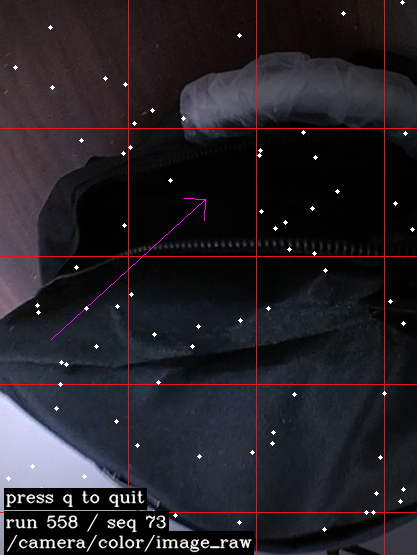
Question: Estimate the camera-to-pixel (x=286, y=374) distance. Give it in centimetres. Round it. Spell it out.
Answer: eleven centimetres

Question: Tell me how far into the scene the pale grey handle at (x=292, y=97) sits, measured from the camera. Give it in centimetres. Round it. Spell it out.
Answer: nine centimetres

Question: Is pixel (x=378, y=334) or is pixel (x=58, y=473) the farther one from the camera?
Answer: pixel (x=58, y=473)

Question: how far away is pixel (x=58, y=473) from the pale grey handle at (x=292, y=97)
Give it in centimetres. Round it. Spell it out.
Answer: sixty-three centimetres

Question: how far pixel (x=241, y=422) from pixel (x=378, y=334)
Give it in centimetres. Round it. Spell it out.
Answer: six centimetres

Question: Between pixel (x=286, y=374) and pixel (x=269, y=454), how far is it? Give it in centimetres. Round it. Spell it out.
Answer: four centimetres

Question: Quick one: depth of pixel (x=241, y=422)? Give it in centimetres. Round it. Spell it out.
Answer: twelve centimetres

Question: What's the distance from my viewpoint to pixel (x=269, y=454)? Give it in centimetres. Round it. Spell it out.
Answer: twelve centimetres

